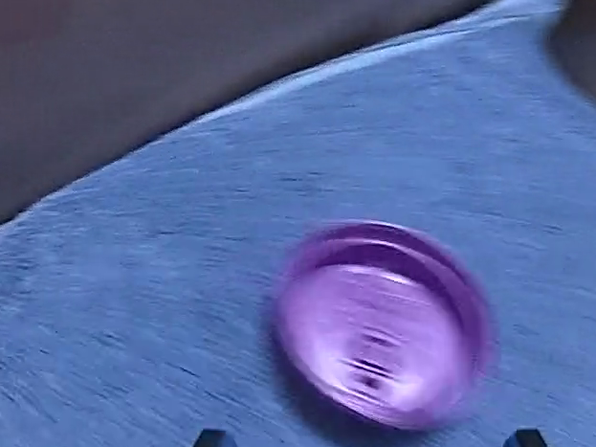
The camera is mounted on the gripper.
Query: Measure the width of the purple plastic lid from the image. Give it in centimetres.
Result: about 8.1 cm
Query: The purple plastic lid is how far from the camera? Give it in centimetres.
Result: about 22.2 cm
